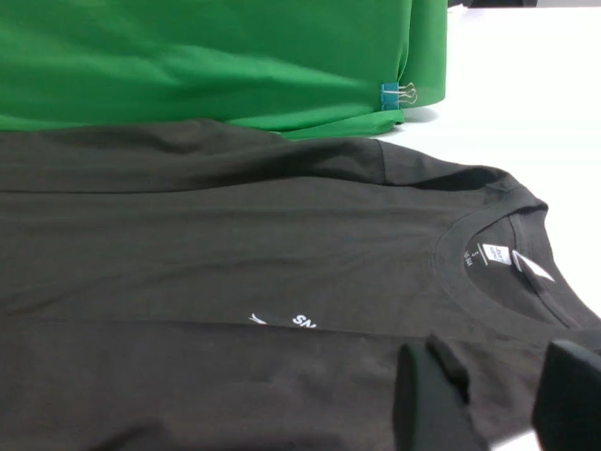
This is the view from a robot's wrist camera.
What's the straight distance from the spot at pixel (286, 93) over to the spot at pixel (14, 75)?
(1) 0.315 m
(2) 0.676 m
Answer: (1)
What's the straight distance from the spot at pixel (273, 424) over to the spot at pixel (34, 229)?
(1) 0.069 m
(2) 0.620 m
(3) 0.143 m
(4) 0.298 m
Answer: (4)
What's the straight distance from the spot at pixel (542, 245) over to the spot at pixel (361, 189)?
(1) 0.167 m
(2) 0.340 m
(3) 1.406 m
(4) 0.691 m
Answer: (1)
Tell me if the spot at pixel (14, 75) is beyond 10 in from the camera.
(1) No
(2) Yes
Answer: (2)
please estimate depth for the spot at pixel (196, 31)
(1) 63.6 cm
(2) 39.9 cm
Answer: (1)
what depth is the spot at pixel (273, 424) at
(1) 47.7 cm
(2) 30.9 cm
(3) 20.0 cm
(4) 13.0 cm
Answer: (2)
